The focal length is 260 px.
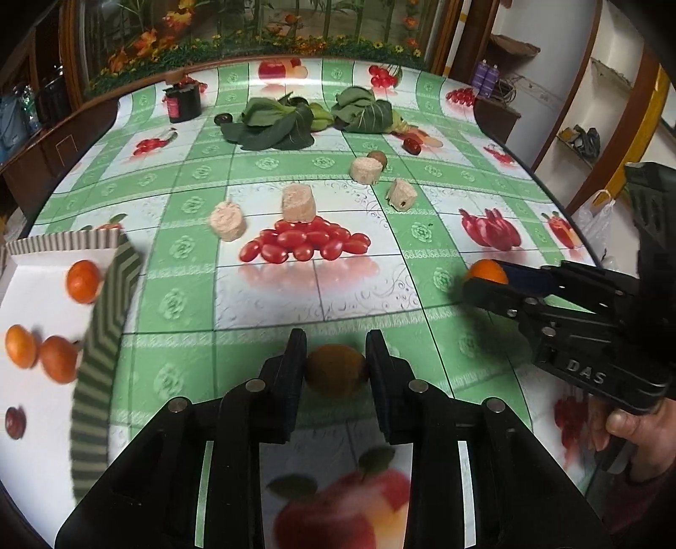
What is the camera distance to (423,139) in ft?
1.129

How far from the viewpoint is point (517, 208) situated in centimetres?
28.0

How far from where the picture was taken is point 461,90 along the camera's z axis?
41.5cm

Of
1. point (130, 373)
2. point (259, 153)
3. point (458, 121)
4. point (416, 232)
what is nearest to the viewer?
point (130, 373)

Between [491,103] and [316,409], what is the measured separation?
163.1cm

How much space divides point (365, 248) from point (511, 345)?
0.455 feet

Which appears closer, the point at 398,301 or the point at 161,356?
the point at 161,356

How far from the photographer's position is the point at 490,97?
102.8 centimetres

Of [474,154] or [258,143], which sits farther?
[474,154]

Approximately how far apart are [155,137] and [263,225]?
10.80 inches

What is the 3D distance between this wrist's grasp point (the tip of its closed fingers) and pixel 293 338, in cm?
2.7

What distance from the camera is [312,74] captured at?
14.80 inches

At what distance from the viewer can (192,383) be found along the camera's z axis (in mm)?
122

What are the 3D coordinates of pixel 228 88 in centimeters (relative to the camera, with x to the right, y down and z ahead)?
(-19.6, -34.7, 35.8)

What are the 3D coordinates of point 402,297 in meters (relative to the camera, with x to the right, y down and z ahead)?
(0.046, 0.015, 0.174)

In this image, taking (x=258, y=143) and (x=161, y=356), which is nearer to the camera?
(x=161, y=356)

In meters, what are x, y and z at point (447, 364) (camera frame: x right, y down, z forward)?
(0.072, 0.056, 0.149)

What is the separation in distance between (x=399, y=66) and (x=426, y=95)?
88mm

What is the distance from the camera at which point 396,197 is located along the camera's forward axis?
219 mm

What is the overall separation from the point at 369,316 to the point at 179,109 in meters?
0.402

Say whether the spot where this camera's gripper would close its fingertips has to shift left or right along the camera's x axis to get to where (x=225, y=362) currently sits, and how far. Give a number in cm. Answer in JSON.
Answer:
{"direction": "left", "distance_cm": 6.2}

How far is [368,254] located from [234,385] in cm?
12.8

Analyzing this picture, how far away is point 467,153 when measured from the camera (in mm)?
351

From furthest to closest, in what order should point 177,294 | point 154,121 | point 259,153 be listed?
point 154,121 > point 259,153 > point 177,294

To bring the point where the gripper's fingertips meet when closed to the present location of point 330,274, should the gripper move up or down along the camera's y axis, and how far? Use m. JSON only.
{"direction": "up", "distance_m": 0.036}

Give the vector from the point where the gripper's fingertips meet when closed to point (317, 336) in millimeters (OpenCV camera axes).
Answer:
(-10, 1, 20)

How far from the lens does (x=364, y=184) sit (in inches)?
9.50
